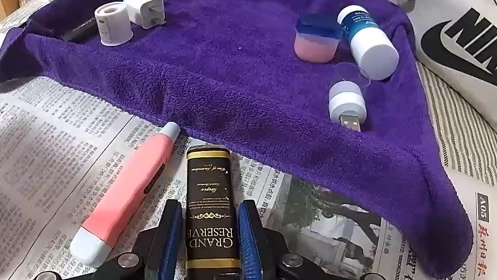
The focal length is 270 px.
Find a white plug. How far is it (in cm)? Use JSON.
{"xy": [145, 9], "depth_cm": 21.8}
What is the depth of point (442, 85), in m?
0.203
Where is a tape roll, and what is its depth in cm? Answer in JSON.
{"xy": [113, 23], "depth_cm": 20.1}
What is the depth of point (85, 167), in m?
0.144
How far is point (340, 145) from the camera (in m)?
0.110
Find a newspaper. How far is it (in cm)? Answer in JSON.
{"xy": [28, 157], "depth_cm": 14.8}
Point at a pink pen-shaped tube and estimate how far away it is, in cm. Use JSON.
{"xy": [127, 193], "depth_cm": 12.3}
